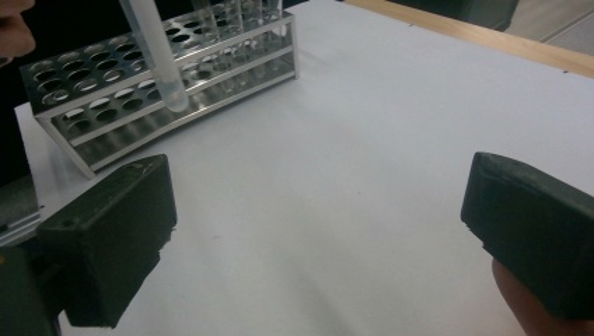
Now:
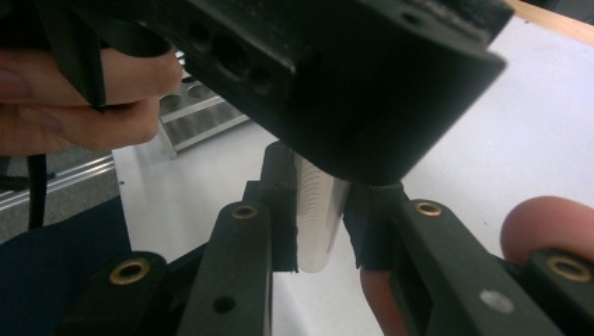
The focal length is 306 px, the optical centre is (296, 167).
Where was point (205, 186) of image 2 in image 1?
hidden
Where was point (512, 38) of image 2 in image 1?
[398, 39]
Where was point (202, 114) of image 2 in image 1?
[116, 135]
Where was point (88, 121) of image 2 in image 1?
out of view
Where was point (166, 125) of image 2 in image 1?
[79, 148]
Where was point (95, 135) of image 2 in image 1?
out of view
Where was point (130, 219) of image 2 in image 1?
hidden
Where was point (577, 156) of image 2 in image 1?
[439, 128]
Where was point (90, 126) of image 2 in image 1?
out of view
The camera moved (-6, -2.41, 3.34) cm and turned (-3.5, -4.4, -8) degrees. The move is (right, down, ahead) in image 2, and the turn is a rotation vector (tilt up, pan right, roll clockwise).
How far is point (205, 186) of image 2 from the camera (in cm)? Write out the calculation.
Match in image 1: hidden, so can't triangulate
Depth ≈ 23.4 cm
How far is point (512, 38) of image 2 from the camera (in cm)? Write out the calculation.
Match in image 1: (398, 39)
Lens distortion: small
With the camera's turn undone = (398, 39) rotated by (3.5, 4.4, 8) degrees = (447, 30)
Parallax in x = 447 − 512 = -65 px
Pixels from centre = 447 − 296 = 151 px
Depth = (focal length × move right − pixels from centre × move ahead) ÷ parallax = (306 × (-6) − 151 × 3.34) ÷ (-65) = (-1836 − 504.34) ÷ (-65) = -2340.34 ÷ (-65) = 36.0 cm
